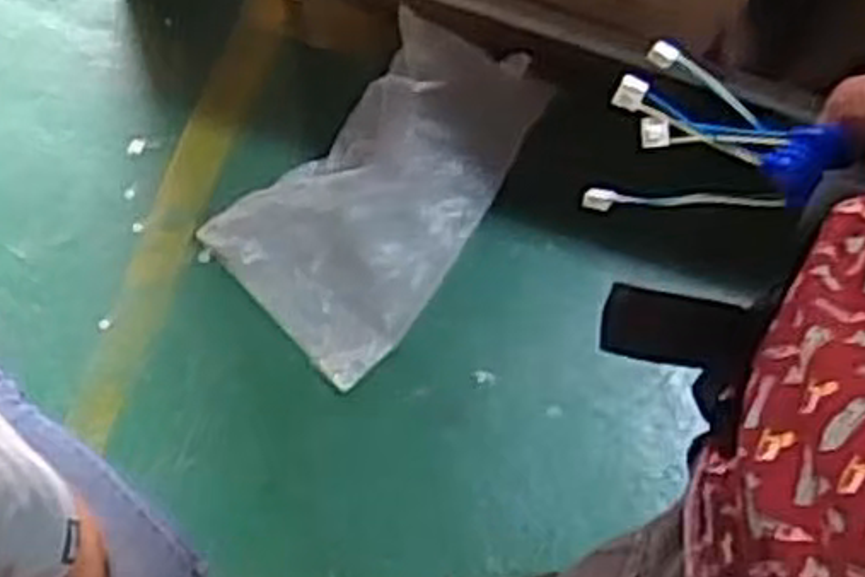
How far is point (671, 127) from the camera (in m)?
0.644
